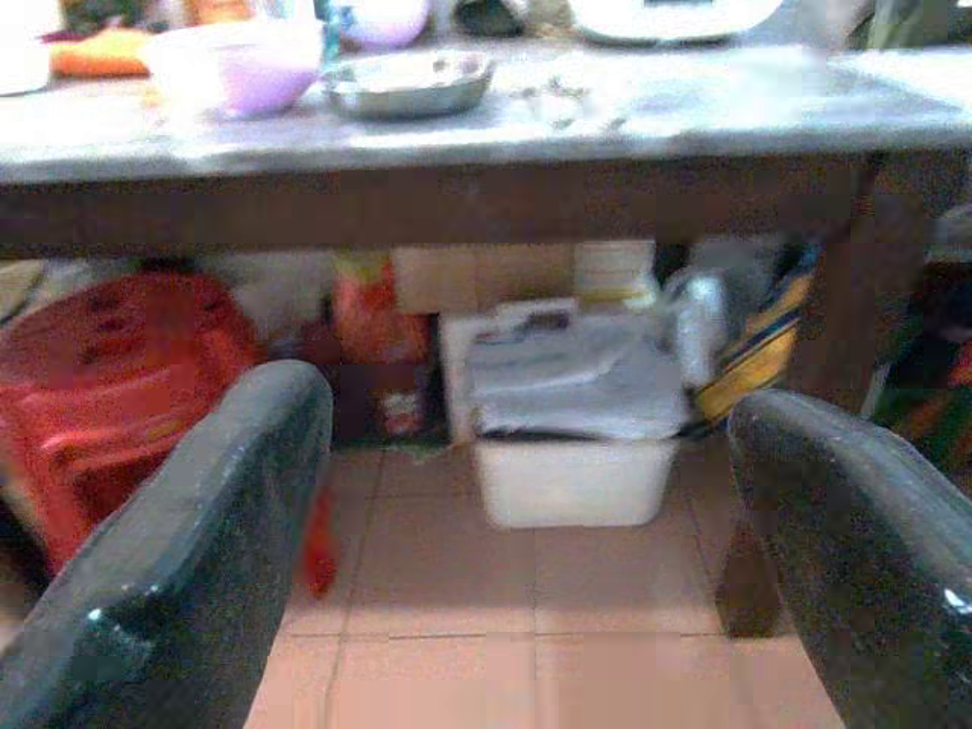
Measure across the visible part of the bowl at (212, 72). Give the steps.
True size: about 16.0 cm
Endpoints: (153, 79), (319, 61)
Size in the image = sqrt((319 - 153)^2 + (79 - 61)^2) = 167 px
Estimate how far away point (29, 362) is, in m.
0.77
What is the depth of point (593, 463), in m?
0.98
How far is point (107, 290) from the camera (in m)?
0.88
